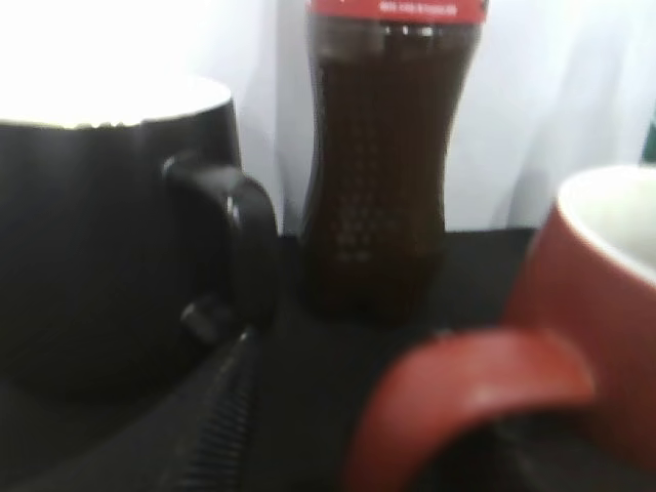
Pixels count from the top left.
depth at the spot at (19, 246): 13.2 centimetres.
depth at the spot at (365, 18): 15.0 centimetres.
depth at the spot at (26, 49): 20.7 centimetres.
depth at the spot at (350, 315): 19.6 centimetres.
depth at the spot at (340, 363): 17.4 centimetres.
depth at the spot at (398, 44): 15.2 centimetres.
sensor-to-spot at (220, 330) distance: 14.3 centimetres.
